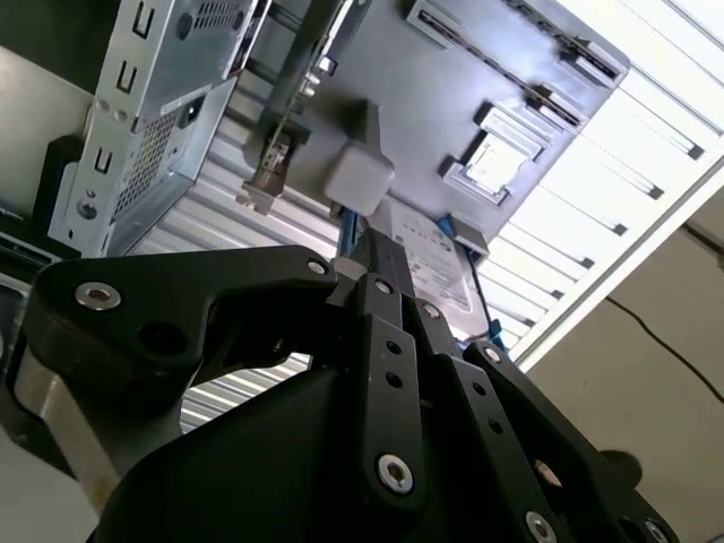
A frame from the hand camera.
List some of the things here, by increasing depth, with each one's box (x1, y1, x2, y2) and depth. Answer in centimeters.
silver metal computer case: [0, 0, 270, 260], 17.5 cm
gray plastic panel: [0, 48, 93, 216], 18.9 cm
white plastic block: [325, 140, 395, 217], 21.7 cm
gray plastic panel: [288, 0, 629, 238], 32.5 cm

